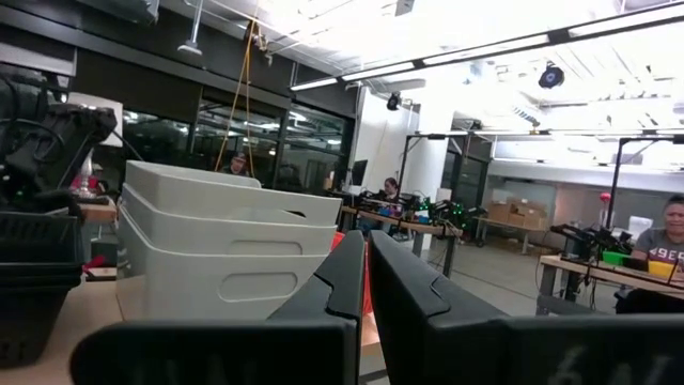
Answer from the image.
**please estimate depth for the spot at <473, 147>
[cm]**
556.1 cm.

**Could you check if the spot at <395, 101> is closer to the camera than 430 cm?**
No.

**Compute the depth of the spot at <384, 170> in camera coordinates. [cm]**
552.9 cm.

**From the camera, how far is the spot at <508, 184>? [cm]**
548.9 cm.

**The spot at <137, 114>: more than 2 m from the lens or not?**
Yes.

